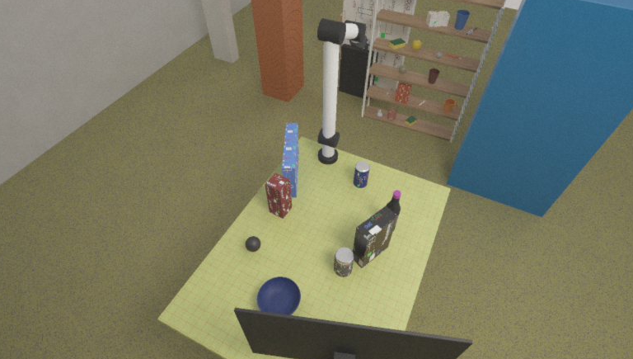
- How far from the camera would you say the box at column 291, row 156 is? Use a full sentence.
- The box at column 291, row 156 has a depth from the camera of 1.51 m.
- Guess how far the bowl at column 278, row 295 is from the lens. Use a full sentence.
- By my estimate, the bowl at column 278, row 295 is 1.31 m from the camera.
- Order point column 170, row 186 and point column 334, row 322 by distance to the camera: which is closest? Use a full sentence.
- Between point column 170, row 186 and point column 334, row 322, the one that comes first in depth is point column 334, row 322.
